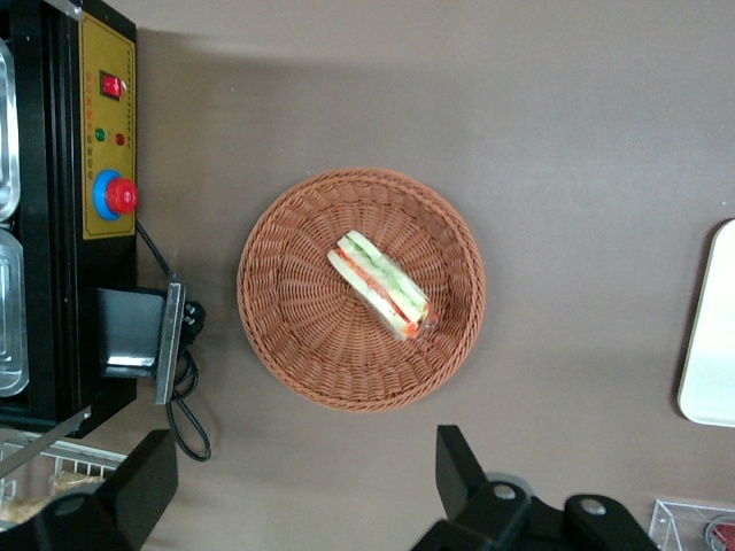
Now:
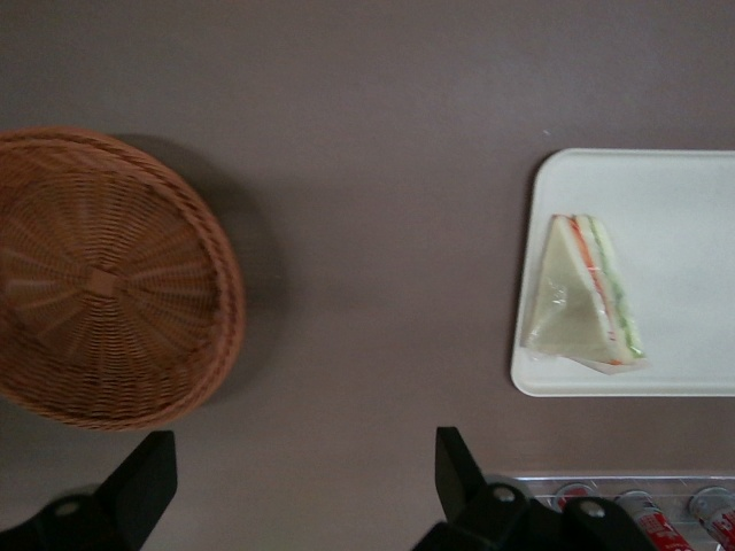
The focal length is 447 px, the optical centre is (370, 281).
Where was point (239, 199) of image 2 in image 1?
[475, 234]
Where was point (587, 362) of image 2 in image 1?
out of view
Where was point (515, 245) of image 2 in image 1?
[690, 290]
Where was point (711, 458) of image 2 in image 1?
out of view
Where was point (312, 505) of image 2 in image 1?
hidden
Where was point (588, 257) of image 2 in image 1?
out of view
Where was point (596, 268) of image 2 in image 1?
out of view
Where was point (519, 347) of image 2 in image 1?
[686, 378]
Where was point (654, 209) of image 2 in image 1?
out of view
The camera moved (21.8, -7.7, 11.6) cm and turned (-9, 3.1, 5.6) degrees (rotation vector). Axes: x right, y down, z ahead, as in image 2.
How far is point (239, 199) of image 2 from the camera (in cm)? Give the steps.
Same point in image 1: (475, 234)
Lens distortion: small
Corrected for the turn = (475, 234) rotated by (9, -3.1, -5.6) degrees = (444, 153)
Parallax in x = 444 − 239 = 205 px
Pixels from centre = 444 − 370 = 74 px
Depth = (focal length × move right − pixels from centre × move ahead) / parallax = (447 × 21.8 − 74 × 11.6) / 205 = (9744.6 − 858.4) / 205 = 8886.2 / 205 = 43.3 cm
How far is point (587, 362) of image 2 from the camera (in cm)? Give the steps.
Same point in image 1: out of view, so can't triangulate
Depth ≈ 48.4 cm
